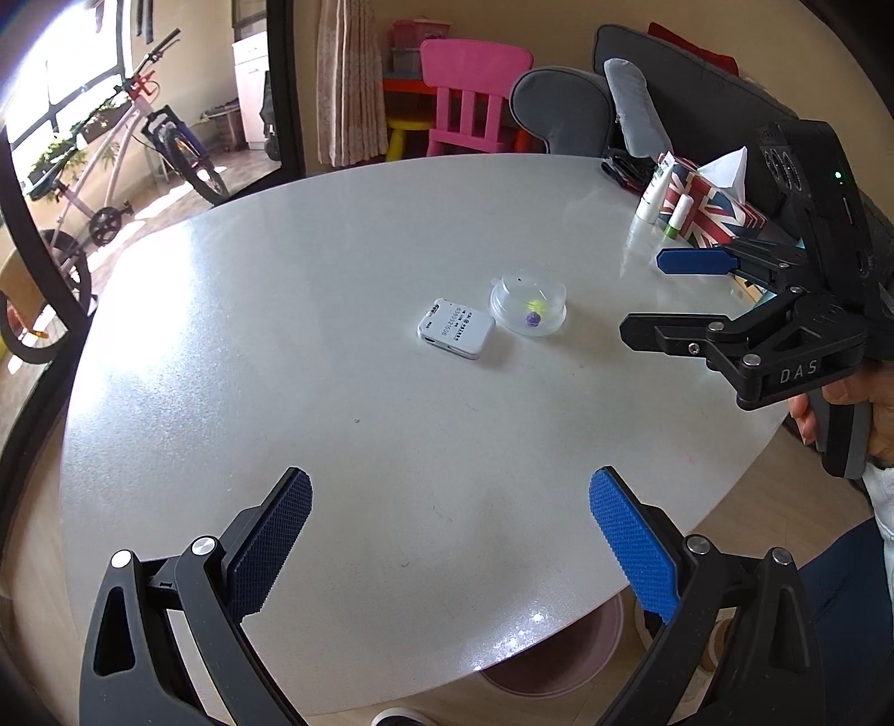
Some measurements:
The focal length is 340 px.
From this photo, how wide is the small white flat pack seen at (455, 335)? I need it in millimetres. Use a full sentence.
The small white flat pack seen at (455, 335) is approximately 46 mm in width.
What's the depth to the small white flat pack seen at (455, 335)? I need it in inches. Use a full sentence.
In camera coordinates, the small white flat pack seen at (455, 335) has a depth of 9.0 in.
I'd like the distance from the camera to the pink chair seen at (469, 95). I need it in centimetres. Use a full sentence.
From the lens, the pink chair seen at (469, 95) is about 83.1 cm away.
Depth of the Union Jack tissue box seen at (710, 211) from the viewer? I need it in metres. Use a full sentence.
Relative to the camera, the Union Jack tissue box seen at (710, 211) sits at a depth of 0.321 m.
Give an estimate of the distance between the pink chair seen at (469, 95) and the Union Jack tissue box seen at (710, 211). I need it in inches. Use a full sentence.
The distance from the pink chair seen at (469, 95) to the Union Jack tissue box seen at (710, 211) is 35.7 in.
